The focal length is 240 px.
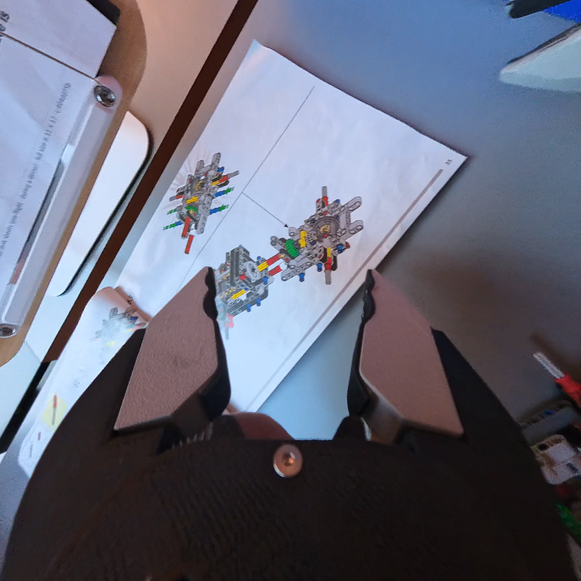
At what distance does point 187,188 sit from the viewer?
226 millimetres

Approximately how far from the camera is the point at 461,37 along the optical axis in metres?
0.164

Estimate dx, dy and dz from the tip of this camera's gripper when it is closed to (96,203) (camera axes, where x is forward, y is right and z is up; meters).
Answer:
(0.112, -0.210, 0.080)

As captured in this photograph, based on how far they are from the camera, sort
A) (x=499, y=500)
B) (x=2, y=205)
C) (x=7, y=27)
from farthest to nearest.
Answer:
1. (x=2, y=205)
2. (x=7, y=27)
3. (x=499, y=500)

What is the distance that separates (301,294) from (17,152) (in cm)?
21.3

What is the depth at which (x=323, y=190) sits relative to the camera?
0.615ft

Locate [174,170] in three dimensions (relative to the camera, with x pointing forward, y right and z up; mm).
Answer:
(237, -113, 117)

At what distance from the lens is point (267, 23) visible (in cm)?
20.9

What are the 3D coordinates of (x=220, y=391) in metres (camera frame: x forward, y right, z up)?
(0.072, -0.021, -0.030)

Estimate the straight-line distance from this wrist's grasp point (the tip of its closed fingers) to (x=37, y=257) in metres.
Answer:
0.188

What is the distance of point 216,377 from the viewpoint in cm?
7.1

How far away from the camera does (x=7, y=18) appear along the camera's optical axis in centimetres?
13.8

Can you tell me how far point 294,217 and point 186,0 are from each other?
24.9cm

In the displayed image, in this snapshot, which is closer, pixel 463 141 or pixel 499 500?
pixel 499 500

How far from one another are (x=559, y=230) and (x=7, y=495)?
61.7 centimetres

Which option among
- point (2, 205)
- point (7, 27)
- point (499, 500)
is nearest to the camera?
point (499, 500)

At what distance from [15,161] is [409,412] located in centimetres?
26.2

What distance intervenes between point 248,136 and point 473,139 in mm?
166

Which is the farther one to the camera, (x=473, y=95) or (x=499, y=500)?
(x=473, y=95)

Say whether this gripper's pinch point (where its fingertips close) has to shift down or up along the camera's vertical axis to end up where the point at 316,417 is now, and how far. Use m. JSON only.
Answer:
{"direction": "down", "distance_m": 0.114}

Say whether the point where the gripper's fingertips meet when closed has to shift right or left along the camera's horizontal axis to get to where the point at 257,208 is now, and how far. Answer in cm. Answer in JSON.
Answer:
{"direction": "left", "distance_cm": 2.7}

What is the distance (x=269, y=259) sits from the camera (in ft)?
0.652

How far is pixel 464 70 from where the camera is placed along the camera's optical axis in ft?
0.537

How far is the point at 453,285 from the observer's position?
0.537ft

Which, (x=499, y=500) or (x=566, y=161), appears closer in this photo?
(x=499, y=500)

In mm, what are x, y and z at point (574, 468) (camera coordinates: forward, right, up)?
(128, 149, -94)

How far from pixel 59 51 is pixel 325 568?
0.268 meters
